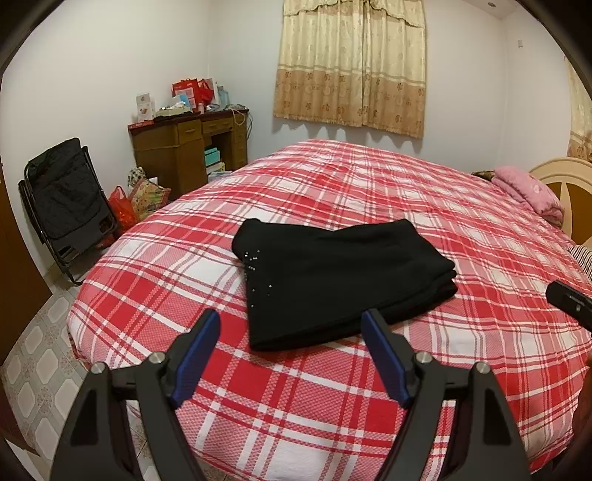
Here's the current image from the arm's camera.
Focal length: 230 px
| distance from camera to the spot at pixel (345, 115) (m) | 1.86 |
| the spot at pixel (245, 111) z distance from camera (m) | 2.08 |
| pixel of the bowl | no bowl visible |
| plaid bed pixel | (463, 229) |
